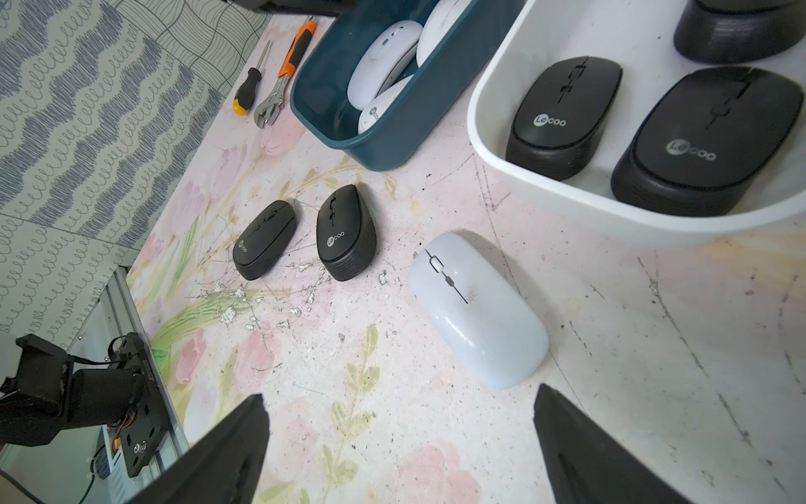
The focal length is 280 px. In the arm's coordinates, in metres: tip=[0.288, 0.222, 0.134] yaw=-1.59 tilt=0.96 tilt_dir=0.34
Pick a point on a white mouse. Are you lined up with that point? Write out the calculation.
White mouse: at (390, 53)
Where the gripper would land if lowered vertically: (478, 393)
Offset right in the image ≈ -0.056 m
Offset up in the image ≈ 0.313 m
Image right, in the arm's axes = (cos(yaw), sin(yaw)) = (cos(-1.59), sin(-1.59)) = (-0.019, -1.000)
Image up, in the arm's axes = (-sin(yaw), cos(yaw)) = (1.000, -0.019)
Move = offset right * image right + offset up * image up = -0.056 * (-0.019, -1.000) + 0.313 * (1.000, -0.019) = (0.314, 0.050) m
New position = tip + move = (0.288, 0.222) + (0.314, 0.050) = (0.602, 0.272) m
Distance to move = sqrt(0.314^2 + 0.050^2) = 0.318 m
Lined up (within 0.02 m)? 0.318 >= 0.02, so no
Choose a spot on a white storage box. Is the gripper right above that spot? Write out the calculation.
White storage box: at (619, 30)
Where the gripper would land if lowered vertically: (478, 393)
Offset right in the image ≈ 0.136 m
Offset up in the image ≈ 0.241 m
Image right, in the arm's axes = (cos(yaw), sin(yaw)) = (cos(-1.59), sin(-1.59)) = (-0.019, -1.000)
Image up, in the arm's axes = (-sin(yaw), cos(yaw)) = (1.000, -0.019)
Move = offset right * image right + offset up * image up = 0.136 * (-0.019, -1.000) + 0.241 * (1.000, -0.019) = (0.238, -0.141) m
New position = tip + move = (0.288, 0.222) + (0.238, -0.141) = (0.526, 0.081) m
Distance to move = sqrt(0.238^2 + (-0.141)^2) = 0.277 m
Lined up (within 0.02 m)? 0.277 >= 0.02, so no
